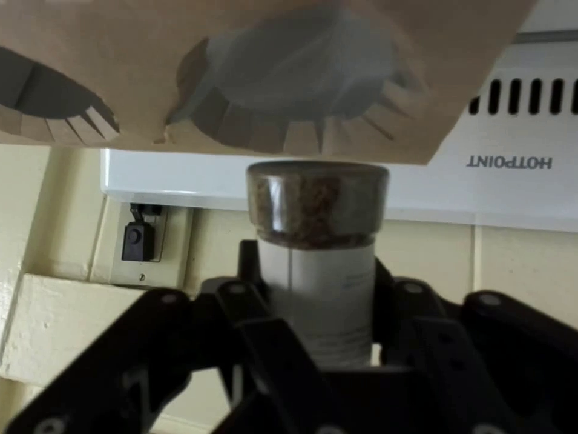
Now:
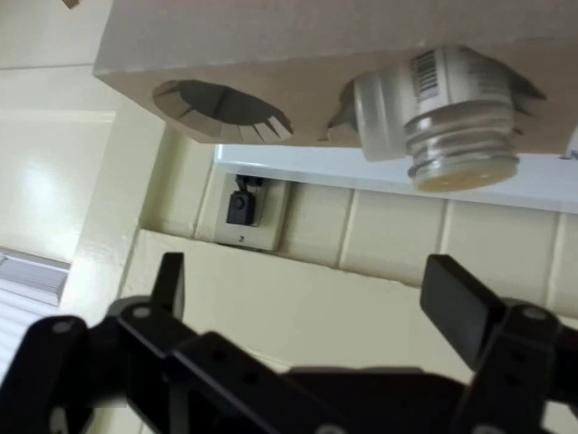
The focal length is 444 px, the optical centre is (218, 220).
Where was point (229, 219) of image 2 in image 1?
[124, 255]
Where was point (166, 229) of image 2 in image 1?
[57, 272]
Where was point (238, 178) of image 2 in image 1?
[133, 207]
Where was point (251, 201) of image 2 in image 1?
[149, 233]
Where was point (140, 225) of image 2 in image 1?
[24, 270]
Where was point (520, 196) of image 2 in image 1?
[432, 209]
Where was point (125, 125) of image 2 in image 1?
[6, 154]
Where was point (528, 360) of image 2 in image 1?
on the gripper
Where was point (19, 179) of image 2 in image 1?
out of view
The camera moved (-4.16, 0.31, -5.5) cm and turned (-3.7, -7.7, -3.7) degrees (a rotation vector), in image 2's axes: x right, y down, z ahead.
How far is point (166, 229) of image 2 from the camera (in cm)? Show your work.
Match in image 1: (57, 272)
Lens distortion: small
Corrected for the turn = (57, 272) rotated by (3.7, 7.7, 3.7) degrees = (120, 234)
Disparity in x = 120 - 166 = -46 px
Pixels from centre = 120 - 218 = -98 px
Depth = (focal length * move right - pixels from centre * move ahead) / disparity = (444 * (-4.16) - (-98) * (-5.5)) / (-46) = (-1847.04 - 539) / (-46) = -2386.04 / (-46) = 51.9 cm
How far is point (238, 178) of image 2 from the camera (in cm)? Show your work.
Match in image 1: (133, 207)
Lens distortion: small
Corrected for the turn = (133, 207) rotated by (3.7, 7.7, 3.7) degrees = (195, 175)
Disparity in x = 195 - 238 = -43 px
Pixels from centre = 195 - 218 = -23 px
Depth = (focal length * move right - pixels from centre * move ahead) / disparity = (444 * (-4.16) - (-23) * (-5.5)) / (-43) = (-1847.04 - 126.5) / (-43) = -1973.54 / (-43) = 45.9 cm
